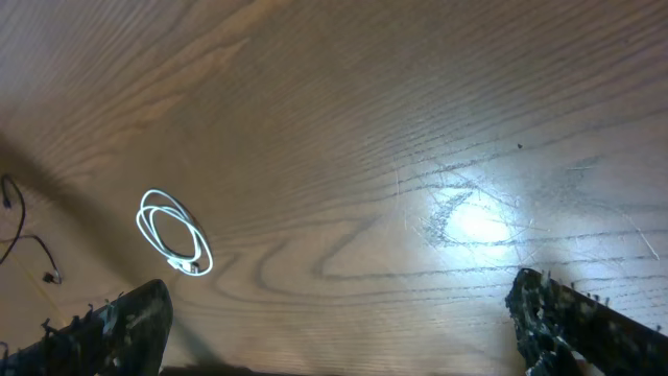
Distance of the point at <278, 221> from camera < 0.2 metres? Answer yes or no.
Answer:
no
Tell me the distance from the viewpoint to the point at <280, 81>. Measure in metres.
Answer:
0.280 metres
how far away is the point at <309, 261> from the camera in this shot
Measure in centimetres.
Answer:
35.8 centimetres
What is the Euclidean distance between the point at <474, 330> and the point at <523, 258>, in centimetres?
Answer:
9.1 centimetres
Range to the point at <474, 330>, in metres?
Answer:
0.299 metres
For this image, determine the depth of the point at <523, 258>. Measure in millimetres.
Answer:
250 millimetres
